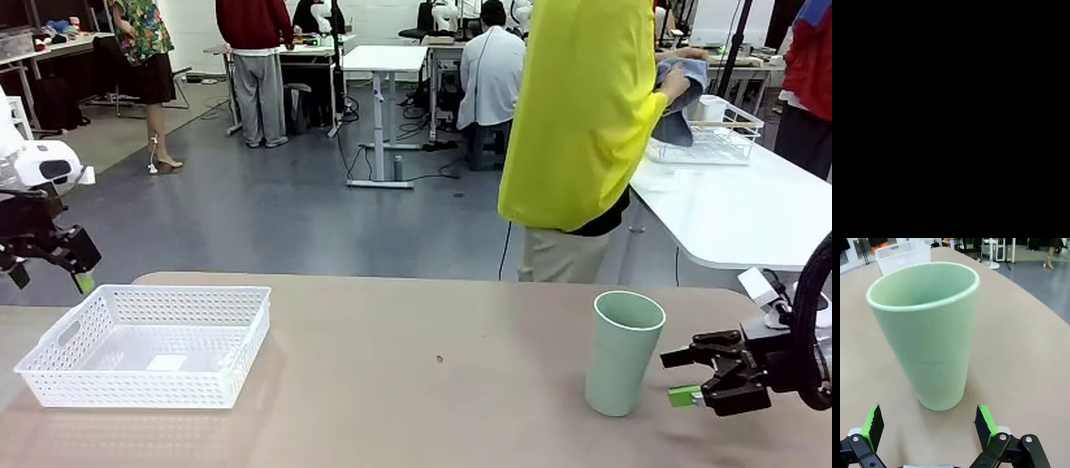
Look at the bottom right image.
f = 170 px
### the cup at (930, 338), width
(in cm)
Approximately 7.2 centimeters.

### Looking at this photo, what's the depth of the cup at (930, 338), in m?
I'd say 0.116 meters.

